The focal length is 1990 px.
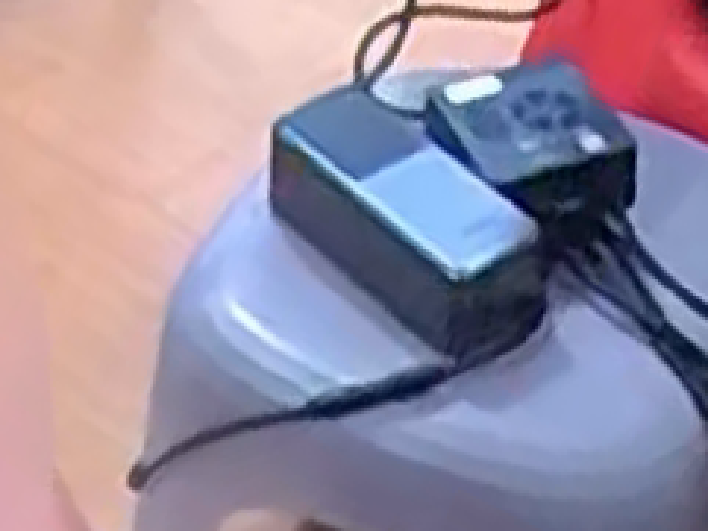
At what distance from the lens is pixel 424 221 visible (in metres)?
0.899

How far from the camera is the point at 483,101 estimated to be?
3.193 feet

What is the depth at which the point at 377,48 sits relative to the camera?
3.319 feet

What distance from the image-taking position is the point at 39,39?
175.0cm

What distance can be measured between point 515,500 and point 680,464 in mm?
77

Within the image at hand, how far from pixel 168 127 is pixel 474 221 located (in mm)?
764

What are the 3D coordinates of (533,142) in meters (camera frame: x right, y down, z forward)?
(0.087, -0.060, 0.958)

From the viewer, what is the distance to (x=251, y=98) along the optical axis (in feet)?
5.316

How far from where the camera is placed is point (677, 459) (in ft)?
2.891

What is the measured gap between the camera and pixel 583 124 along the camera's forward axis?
0.951 metres

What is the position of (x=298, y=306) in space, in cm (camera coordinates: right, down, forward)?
(-2.6, 1.9, 91.9)

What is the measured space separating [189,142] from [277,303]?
70.6 centimetres

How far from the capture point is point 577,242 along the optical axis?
92.7 centimetres

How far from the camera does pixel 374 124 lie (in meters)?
0.955

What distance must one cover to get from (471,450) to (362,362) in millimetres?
62

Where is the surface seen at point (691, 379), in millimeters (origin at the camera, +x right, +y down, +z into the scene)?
(153, 52, 899)
